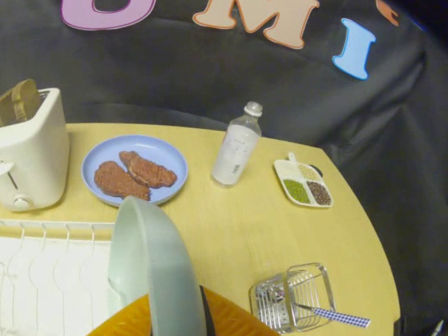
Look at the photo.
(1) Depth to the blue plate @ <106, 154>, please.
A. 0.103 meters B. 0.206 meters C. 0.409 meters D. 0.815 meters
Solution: C.
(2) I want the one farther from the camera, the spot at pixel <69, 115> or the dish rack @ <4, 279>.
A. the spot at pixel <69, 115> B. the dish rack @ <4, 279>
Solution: A.
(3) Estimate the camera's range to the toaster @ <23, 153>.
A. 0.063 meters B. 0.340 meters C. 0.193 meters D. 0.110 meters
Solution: C.
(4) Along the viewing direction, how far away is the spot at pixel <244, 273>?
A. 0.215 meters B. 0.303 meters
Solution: B.
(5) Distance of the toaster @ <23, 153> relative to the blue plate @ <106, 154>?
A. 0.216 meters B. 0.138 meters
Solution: A.
